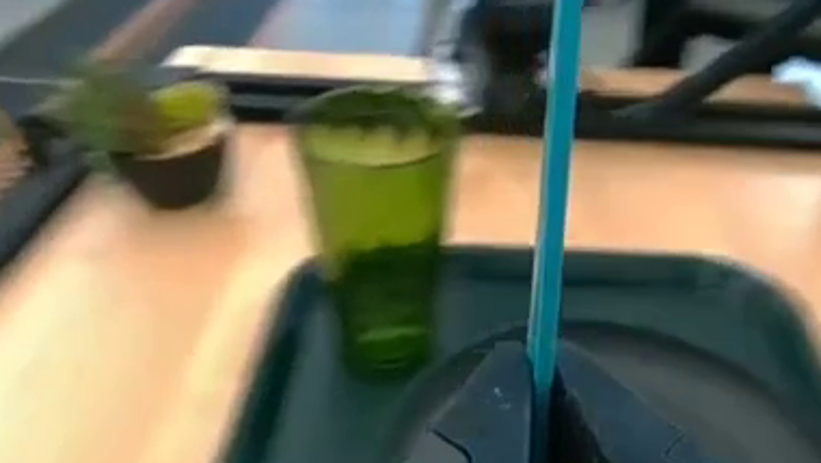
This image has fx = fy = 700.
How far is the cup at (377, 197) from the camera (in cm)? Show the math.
Real size ≈ 17.6 cm
Edges: (377, 87), (377, 375)
Apparent size = 375 − 87 = 288 px
Distance = focal length × real size ÷ apparent size = 700 × 17.6 ÷ 288 = 42.8 cm
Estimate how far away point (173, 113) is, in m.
0.54
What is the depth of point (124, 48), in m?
2.81
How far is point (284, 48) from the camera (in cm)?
287.1
